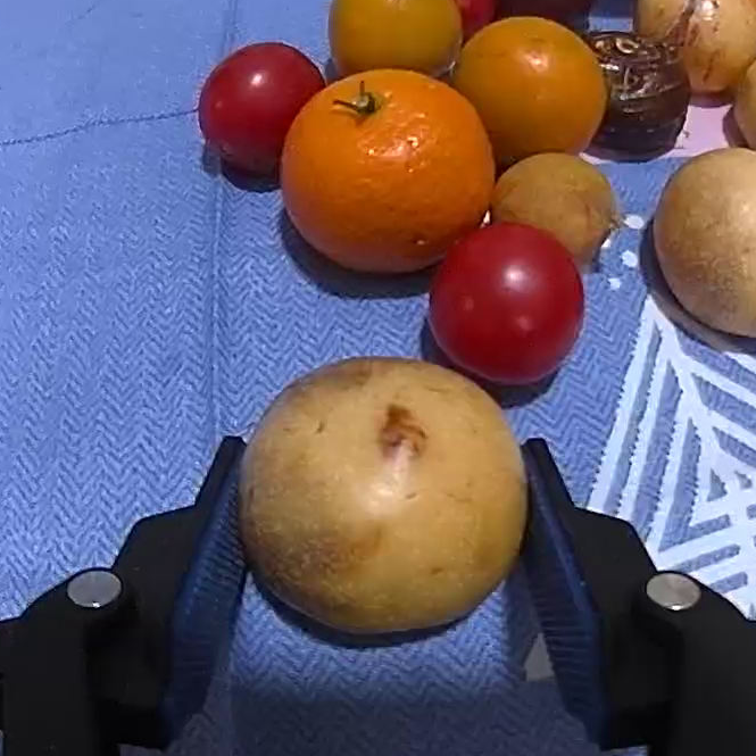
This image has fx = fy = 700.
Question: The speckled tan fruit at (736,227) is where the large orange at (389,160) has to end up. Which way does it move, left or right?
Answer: right

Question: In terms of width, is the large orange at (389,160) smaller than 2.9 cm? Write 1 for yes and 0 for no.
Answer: 0

